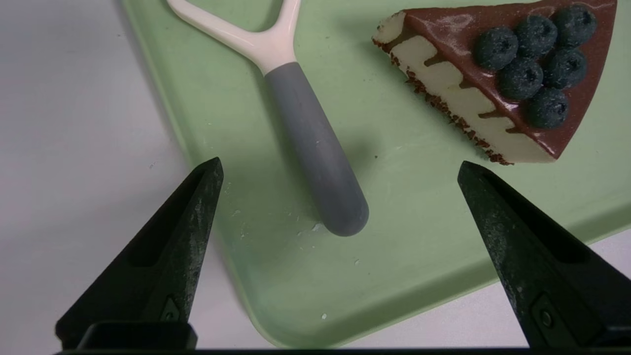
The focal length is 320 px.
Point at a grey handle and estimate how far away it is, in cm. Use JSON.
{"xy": [333, 185], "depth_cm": 14.7}
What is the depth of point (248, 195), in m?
0.162
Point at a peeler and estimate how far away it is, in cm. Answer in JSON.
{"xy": [266, 47], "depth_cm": 14.4}
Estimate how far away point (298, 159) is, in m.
0.151
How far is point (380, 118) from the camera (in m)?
0.166
